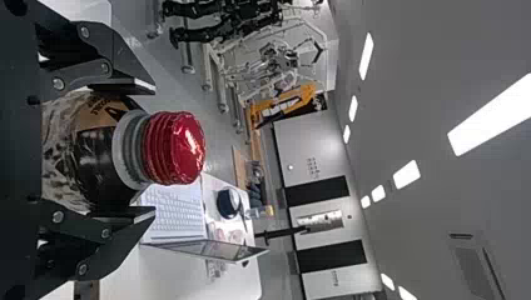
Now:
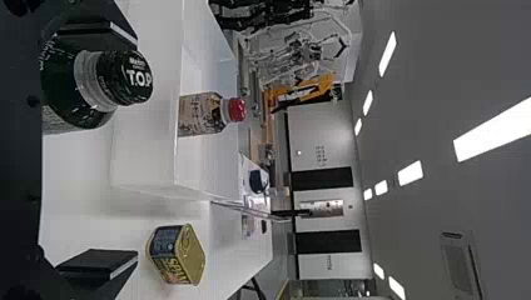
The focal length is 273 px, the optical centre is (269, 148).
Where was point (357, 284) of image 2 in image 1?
[367, 298]
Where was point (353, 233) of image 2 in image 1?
[356, 244]
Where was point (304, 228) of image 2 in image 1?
[305, 244]
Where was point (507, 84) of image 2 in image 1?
[497, 65]
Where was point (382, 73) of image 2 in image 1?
[363, 76]
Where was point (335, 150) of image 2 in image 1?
[326, 160]
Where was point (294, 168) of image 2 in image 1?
[288, 183]
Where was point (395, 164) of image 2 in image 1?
[390, 167]
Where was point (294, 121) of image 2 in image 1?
[282, 135]
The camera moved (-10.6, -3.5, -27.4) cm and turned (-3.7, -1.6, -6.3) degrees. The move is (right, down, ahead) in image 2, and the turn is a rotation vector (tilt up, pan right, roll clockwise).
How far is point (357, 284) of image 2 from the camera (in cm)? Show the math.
Match in image 1: (367, 298)
Lens distortion: small
Without the rotation = (367, 298) rotated by (3.7, 1.6, 6.3) degrees = (356, 287)
Parallax in y = 287 - 284 = 3 px, too small to triangulate
Depth ≈ 874.0 cm
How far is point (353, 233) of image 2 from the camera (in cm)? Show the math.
Match in image 1: (356, 244)
Lens distortion: small
Without the rotation = (356, 244) rotated by (3.7, 1.6, 6.3) degrees = (352, 235)
Parallax in y = 235 - 233 = 2 px, too small to triangulate
Depth ≈ 901.0 cm
